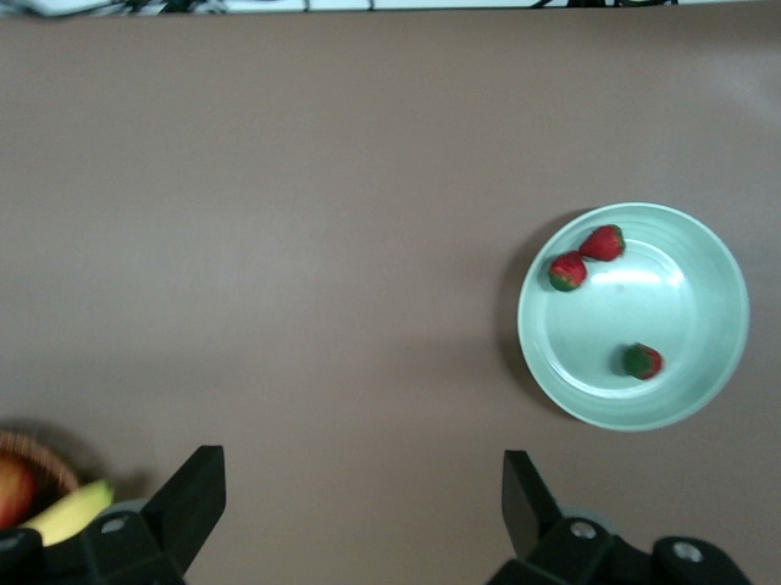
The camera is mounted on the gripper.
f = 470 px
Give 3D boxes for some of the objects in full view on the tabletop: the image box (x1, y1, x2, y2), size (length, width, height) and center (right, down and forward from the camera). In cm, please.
light green plate: [519, 204, 749, 431]; [19.4, 19.2, 2.5]; [21.3, 2.2, 41.9] cm

